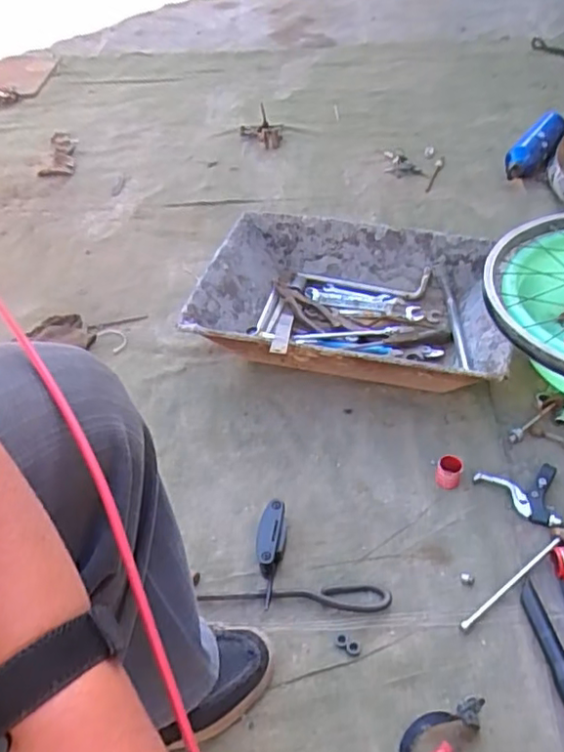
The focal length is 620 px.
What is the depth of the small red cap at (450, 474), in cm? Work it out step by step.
Edges: (449, 454), (449, 490)
True size ≈ 4.7 cm
Size in pixels = 490 − 454 = 36 px
Depth = focal length × true size / size in pixels = 620 × 4.7 / 36 = 80.9 cm
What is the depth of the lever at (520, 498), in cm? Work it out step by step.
Edges: (472, 478), (554, 478)
True size ≈ 10.5 cm
Size in pixels = 554 − 472 = 82 px
Depth = focal length × true size / size in pixels = 620 × 10.5 / 82 = 79.4 cm
